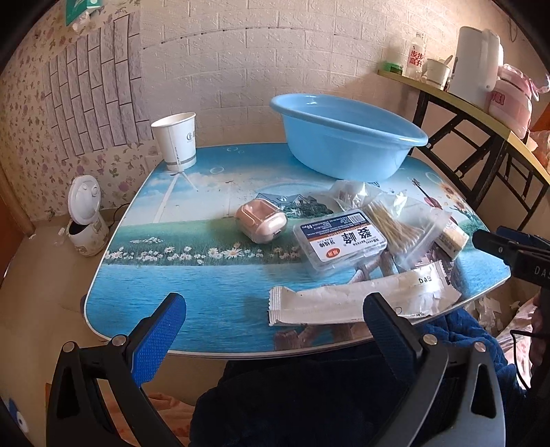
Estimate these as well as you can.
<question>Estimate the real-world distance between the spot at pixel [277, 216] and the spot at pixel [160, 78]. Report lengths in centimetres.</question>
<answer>77.5cm</answer>
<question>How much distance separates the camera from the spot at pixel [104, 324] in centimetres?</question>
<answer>13.1cm</answer>
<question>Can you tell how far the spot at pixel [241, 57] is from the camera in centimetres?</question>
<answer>53.1cm</answer>
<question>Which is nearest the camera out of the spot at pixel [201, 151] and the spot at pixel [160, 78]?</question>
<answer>the spot at pixel [201, 151]</answer>
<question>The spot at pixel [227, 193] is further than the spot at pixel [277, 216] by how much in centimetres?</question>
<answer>7.1cm</answer>
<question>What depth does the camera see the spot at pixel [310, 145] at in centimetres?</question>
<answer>26.2cm</answer>
